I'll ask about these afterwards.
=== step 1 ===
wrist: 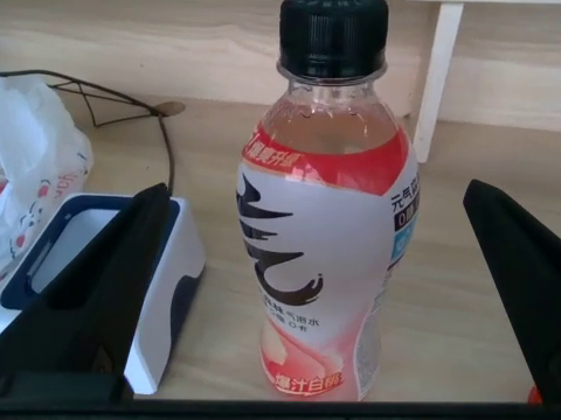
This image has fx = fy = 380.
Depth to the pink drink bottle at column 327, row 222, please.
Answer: ~0.103 m
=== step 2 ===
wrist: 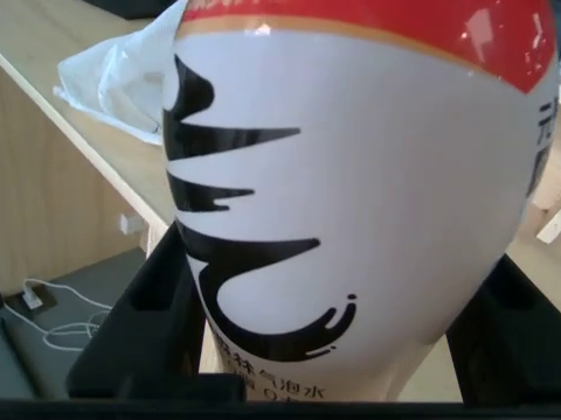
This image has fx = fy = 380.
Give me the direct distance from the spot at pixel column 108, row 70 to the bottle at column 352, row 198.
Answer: ~0.474 m
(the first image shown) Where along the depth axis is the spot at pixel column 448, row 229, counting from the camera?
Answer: ~0.332 m
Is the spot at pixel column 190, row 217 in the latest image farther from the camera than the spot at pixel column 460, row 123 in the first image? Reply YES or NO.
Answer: NO
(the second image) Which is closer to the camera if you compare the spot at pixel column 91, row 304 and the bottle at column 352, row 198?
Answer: the bottle at column 352, row 198
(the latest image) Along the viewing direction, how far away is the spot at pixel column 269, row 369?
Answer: ~0.085 m
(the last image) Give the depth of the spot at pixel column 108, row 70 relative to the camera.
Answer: ~0.453 m
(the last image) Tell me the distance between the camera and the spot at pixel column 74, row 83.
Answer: ~0.432 m
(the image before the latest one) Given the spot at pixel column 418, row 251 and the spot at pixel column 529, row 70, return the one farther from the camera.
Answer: the spot at pixel column 529, row 70
